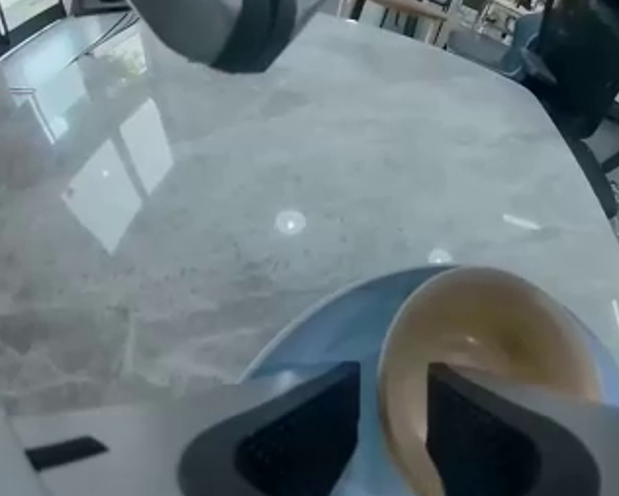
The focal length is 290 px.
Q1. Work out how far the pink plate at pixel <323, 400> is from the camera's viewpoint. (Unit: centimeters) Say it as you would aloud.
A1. pink plate not found

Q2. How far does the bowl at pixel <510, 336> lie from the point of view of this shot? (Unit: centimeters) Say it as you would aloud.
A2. thirteen centimetres

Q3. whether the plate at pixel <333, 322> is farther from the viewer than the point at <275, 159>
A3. no

